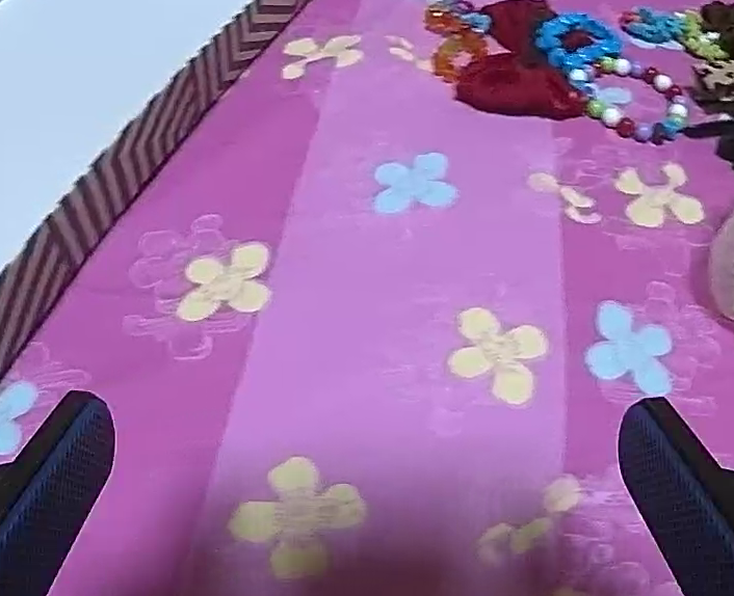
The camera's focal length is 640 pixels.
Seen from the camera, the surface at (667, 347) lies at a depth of 23.6 centimeters.
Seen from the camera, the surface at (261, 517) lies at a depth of 19.9 centimeters.
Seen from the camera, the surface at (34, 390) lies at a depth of 21.8 centimeters.
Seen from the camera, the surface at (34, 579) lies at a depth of 7.9 centimeters.
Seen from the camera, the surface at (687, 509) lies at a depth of 8.7 centimeters.
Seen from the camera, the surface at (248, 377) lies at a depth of 22.6 centimeters.
